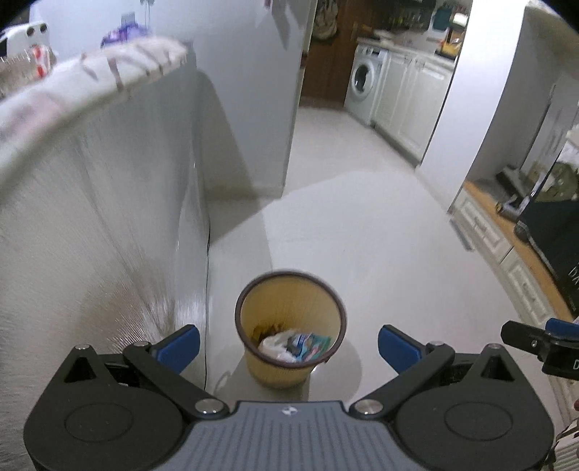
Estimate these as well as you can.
Where along the depth axis is the surface at 257,321, counting from the camera?
0.727 m
camera distance: the surface at 477,181 less than the surface at 289,234?
no
Range to the surface at 368,180?
1.564 m
Can you see whether the surface at 186,121 or the surface at 140,125 is farther from the camera?
the surface at 186,121
